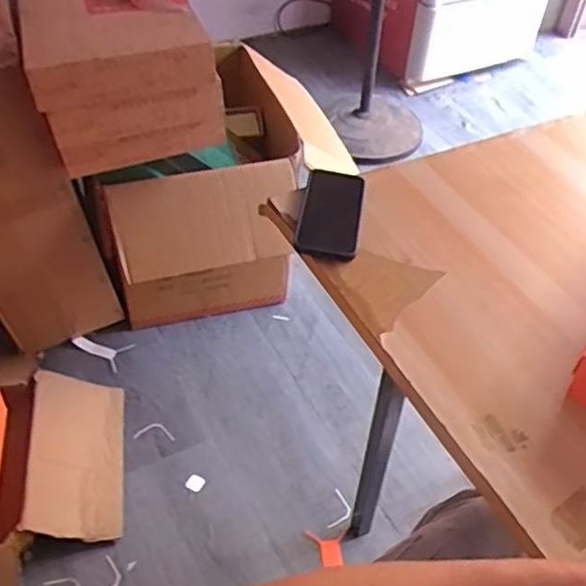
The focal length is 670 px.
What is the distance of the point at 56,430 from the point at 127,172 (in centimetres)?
55.8

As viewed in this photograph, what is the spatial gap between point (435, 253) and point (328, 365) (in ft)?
2.975

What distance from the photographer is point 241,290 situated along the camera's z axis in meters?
1.757

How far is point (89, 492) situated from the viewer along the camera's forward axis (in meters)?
1.365

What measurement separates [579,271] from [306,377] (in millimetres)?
969

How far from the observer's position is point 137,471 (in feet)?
4.735

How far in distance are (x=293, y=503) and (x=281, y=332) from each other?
51.5 cm

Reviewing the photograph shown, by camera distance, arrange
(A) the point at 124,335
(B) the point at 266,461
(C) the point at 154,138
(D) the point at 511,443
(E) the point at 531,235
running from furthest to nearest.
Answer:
(A) the point at 124,335 > (B) the point at 266,461 > (C) the point at 154,138 > (E) the point at 531,235 > (D) the point at 511,443

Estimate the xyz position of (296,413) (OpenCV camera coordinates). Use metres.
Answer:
(0.009, 0.285, 1.587)

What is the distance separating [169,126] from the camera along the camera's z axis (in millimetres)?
1346

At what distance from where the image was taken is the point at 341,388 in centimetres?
167.7

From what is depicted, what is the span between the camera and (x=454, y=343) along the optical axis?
73.6 cm

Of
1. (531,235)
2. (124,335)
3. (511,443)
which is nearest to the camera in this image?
(511,443)

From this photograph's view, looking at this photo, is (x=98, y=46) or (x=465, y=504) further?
(x=98, y=46)

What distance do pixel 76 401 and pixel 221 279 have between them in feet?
1.496

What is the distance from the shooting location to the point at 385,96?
2.608m

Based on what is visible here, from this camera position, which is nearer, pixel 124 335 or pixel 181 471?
pixel 181 471

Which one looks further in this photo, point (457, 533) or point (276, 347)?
point (276, 347)

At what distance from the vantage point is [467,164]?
97.4 cm

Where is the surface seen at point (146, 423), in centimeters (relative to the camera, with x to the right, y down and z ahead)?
(-33.4, 29.8, 154.2)

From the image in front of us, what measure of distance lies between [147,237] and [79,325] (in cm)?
32.4

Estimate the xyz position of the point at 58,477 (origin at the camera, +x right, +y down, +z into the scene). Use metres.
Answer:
(-0.467, 0.368, 1.351)

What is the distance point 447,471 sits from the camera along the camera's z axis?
146.6 cm
